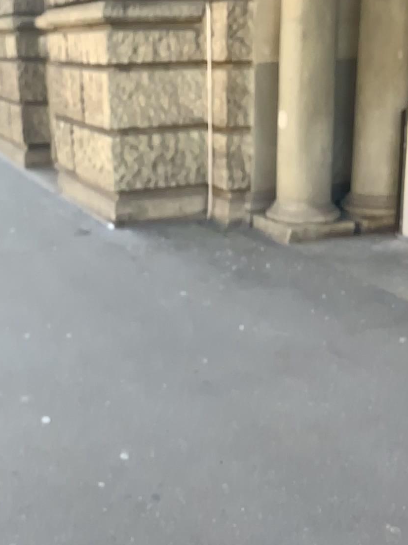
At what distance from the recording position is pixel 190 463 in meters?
2.96

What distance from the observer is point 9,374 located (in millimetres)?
3686

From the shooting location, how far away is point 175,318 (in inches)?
172

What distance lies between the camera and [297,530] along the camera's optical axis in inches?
101

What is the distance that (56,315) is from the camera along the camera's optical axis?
440 cm

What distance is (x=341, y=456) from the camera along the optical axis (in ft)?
9.92

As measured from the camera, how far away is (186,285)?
489cm

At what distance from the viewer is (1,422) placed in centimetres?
324

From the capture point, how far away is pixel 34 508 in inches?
105

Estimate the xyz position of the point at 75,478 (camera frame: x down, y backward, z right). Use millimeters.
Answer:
(738, -2846, -461)

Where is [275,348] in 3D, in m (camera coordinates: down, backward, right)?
(0.38, -4.01, 0.35)

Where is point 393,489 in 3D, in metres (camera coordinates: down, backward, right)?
(0.75, -2.81, 0.65)
